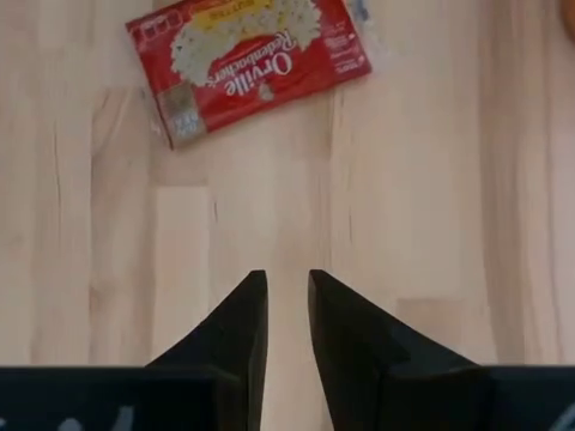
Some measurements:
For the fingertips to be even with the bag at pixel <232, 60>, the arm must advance 21.8 centimetres.
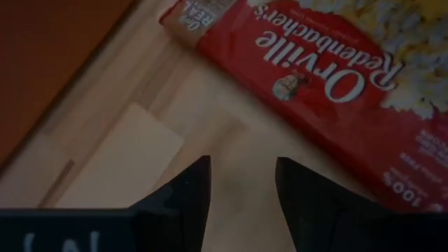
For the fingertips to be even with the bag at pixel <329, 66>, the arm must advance 1.5 centimetres.
